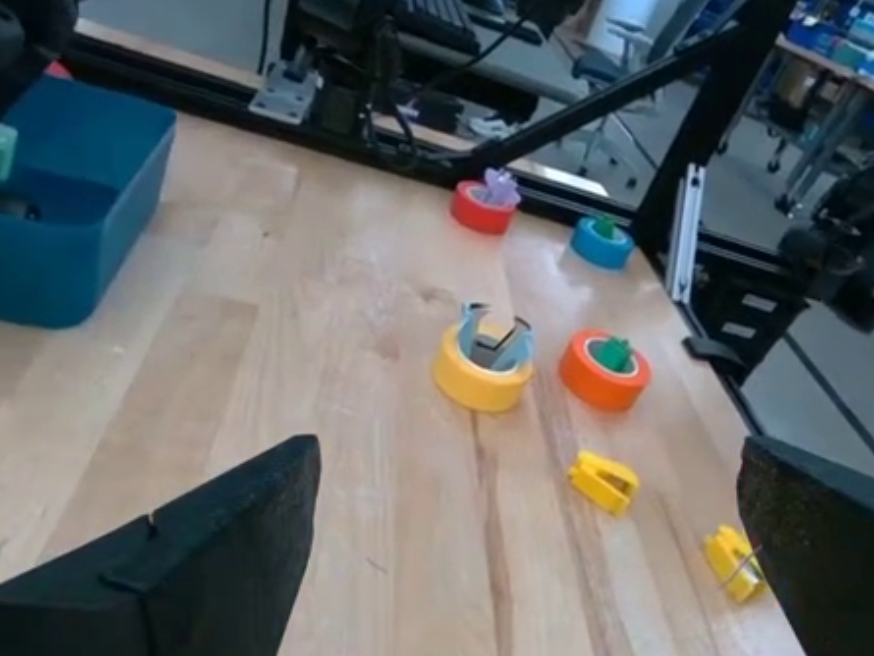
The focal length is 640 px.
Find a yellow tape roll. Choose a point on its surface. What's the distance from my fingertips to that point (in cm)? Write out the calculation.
Where the fingertips would meet: pixel (523, 456), depth ≈ 11.0 cm
Yellow tape roll: pixel (488, 389), depth ≈ 39.2 cm
Forward = object depth − fingertip depth = 39.2 − 11.0 = 28.2 cm
Right of the fingertips ≈ 0.4 cm
Down from the fingertips ≈ 0.9 cm
Straight-line distance = √(forward² + right² + down²) = √(28.2² + 0.4² + 0.9²) = 28.2 cm
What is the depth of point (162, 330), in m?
0.361
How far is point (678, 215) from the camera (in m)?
0.677
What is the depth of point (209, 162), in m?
0.543
